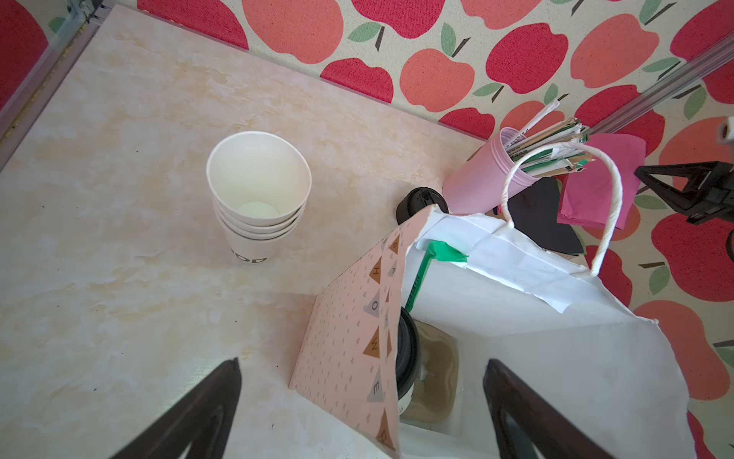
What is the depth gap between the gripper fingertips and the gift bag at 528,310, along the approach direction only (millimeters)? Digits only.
122
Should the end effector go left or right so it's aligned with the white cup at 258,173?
left
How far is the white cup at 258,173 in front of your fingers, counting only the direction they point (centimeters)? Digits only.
21.3
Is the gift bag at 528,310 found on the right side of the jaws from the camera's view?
Yep
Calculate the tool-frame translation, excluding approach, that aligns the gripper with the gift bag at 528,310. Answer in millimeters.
right: 159, down: 90
